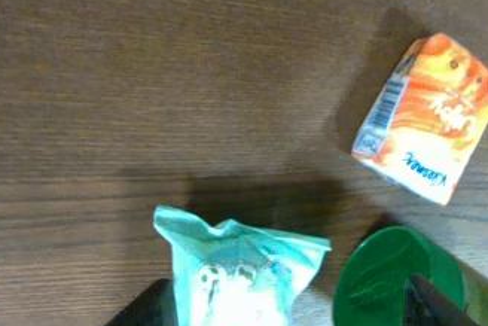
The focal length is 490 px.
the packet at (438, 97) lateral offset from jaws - Right 7.3 centimeters
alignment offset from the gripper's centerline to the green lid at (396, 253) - Right 5.2 centimeters, then down 8.6 centimeters
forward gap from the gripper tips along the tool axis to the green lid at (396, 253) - 11.7 centimeters
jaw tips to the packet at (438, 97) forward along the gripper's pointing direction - 15.5 centimeters
